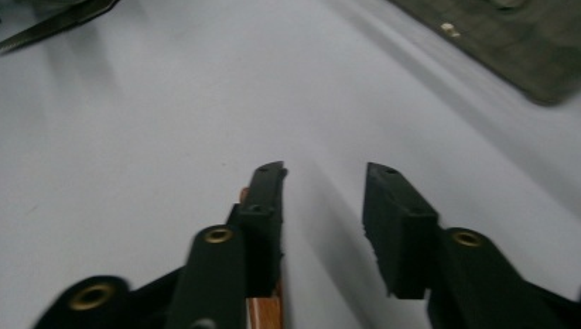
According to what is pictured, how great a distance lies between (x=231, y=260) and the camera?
6.1cm

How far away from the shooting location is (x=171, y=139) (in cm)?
17.2

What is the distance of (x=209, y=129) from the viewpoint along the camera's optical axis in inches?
6.70

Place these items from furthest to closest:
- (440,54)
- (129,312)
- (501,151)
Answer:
1. (440,54)
2. (501,151)
3. (129,312)

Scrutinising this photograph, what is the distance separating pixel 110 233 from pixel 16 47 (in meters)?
0.201

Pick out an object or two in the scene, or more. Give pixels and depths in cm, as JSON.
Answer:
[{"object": "wooden spoon", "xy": [265, 312], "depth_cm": 9.4}]

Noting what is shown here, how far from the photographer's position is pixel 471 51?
0.510 ft

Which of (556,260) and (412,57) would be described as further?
(412,57)

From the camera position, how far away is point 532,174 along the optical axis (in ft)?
0.416

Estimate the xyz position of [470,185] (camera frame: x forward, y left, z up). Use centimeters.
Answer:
(13.0, -7.6, -0.9)

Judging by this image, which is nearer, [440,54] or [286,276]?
[286,276]

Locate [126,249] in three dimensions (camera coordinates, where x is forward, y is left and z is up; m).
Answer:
(0.146, 0.078, -0.040)

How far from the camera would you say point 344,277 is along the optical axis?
0.122m

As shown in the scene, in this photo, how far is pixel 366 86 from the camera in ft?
0.536

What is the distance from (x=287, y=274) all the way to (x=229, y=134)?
79 mm

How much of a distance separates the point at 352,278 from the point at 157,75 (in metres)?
0.170

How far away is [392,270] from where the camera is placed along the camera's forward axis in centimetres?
7.6

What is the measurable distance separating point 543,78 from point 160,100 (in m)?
0.197
